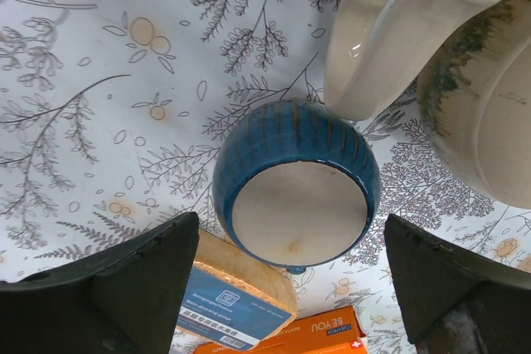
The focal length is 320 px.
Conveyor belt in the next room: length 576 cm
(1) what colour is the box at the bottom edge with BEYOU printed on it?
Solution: Orange
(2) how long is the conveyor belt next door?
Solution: The conveyor belt in the next room is 576 cm long.
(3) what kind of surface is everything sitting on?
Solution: A white cloth or covering printed with leafy branches and small round berries.
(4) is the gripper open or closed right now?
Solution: It's open
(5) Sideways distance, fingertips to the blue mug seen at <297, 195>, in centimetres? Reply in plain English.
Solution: Close to 0.4 centimeters right.
